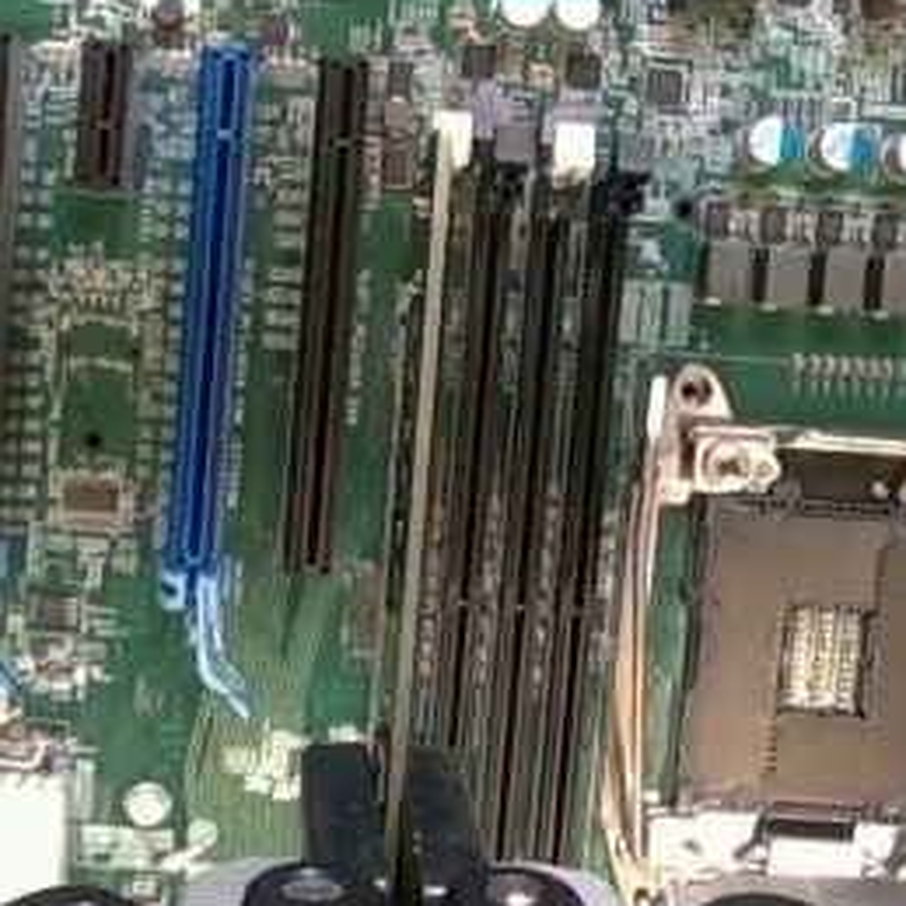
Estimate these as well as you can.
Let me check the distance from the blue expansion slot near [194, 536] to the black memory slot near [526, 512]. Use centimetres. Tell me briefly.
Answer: Around 5.9cm, point to point.
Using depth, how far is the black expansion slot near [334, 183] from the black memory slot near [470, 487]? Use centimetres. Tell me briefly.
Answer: Around 5.9cm.
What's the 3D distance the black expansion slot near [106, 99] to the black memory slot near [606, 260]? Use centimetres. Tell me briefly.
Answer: Best guess: 9.1cm.
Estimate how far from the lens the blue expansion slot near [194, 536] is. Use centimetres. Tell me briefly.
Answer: It's 23.9cm away.
